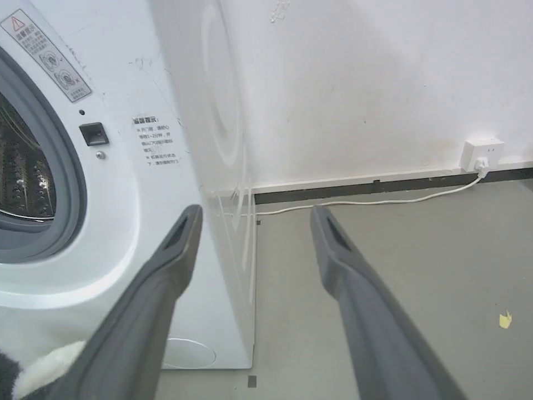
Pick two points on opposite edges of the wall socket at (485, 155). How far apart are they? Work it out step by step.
Physical size: about 11.1 cm
Edges: (462, 155), (502, 155)
Size in the image = 502 - 462 = 40 px
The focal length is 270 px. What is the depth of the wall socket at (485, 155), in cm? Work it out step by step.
Depth = focal length * physical size / size in the image = 270 * 11.1 / 40 = 74.9 cm
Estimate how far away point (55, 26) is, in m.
0.20
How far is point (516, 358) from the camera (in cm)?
45.1
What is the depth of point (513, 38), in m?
0.63
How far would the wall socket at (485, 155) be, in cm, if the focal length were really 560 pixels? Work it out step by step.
Depth = focal length * physical size / size in the image = 560 * 11.1 / 40 = 155.4 cm
